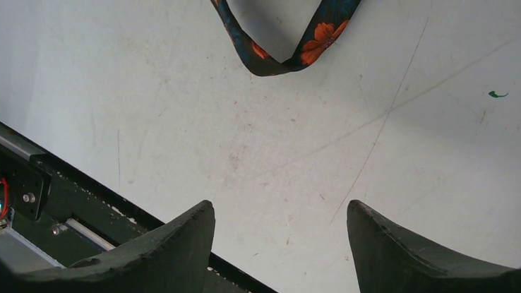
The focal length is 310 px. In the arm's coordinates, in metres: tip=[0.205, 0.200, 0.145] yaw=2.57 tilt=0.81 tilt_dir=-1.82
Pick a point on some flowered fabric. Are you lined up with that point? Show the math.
Flowered fabric: at (262, 68)
Going straight down, the gripper lands at: (329, 171)
Offset right in the image ≈ -0.053 m
Offset up in the image ≈ 0.090 m
Image right, in the arm's axes = (cos(yaw), sin(yaw)) = (cos(2.57), sin(2.57)) = (-0.841, 0.541)
Image up, in the arm's axes = (-sin(yaw), cos(yaw)) = (-0.541, -0.841)
Move = offset right * image right + offset up * image up = -0.053 * (-0.841, 0.541) + 0.090 * (-0.541, -0.841) = (-0.004, -0.104) m
Target = tip + move = (0.205, 0.200) + (-0.004, -0.104) = (0.201, 0.096) m
Length of the move = sqrt((-0.004)^2 + (-0.104)^2) = 0.104 m
Lined up (within 0.02 m)? 0.104 >= 0.02, so no
